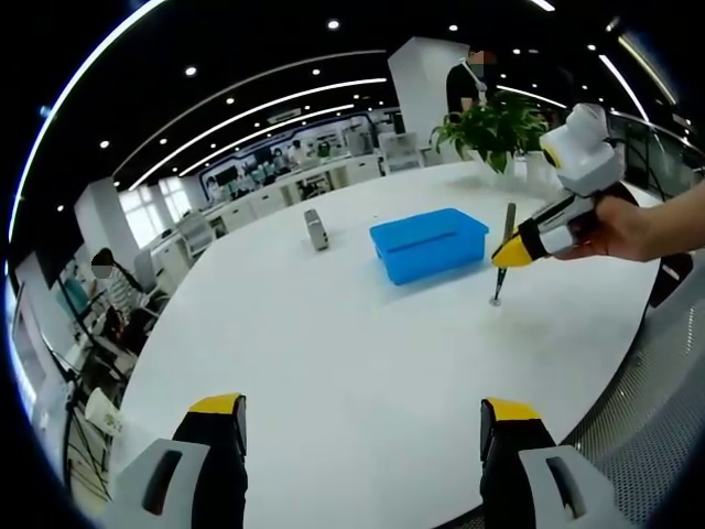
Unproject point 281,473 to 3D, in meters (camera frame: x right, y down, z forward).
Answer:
(-0.075, 0.167, 0.149)

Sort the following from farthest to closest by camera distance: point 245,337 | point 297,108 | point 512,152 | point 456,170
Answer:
point 297,108 > point 456,170 > point 512,152 > point 245,337

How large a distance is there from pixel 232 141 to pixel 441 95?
471.8cm

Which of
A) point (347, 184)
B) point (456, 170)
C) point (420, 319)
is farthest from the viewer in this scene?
point (347, 184)

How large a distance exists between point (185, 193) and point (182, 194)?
10.1 cm

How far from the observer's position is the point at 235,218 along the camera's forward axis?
2.34 m

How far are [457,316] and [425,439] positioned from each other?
146 millimetres

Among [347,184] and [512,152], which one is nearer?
[512,152]

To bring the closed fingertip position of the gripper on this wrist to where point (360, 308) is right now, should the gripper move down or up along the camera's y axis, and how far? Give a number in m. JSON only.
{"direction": "up", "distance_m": 0.030}

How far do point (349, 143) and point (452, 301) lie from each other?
3.56 metres

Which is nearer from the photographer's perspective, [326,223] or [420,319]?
[420,319]

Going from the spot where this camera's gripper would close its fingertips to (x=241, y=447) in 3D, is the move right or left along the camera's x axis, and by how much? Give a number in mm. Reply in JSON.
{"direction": "left", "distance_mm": 53}

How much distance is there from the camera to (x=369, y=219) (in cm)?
58.0

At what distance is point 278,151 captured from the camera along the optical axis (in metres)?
4.54

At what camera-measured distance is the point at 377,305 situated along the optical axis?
307 mm

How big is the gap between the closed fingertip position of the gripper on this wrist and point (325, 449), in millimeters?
105

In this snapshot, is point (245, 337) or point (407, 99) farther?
point (407, 99)

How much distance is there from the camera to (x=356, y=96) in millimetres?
4132

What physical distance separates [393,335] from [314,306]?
0.447 feet

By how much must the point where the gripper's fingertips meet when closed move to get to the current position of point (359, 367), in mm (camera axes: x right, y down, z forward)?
(-9, 26, 119)

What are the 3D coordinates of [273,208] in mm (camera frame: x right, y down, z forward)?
(-1050, -902, 2439)

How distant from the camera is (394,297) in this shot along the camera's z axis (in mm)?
314

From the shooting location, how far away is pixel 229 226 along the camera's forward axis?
2.35m

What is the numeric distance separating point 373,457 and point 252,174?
19.133ft

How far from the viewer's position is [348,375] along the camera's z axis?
22.9cm

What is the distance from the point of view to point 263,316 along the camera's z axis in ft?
1.14

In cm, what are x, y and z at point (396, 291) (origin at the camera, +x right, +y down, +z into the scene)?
(4.4, 0.7, 32.3)
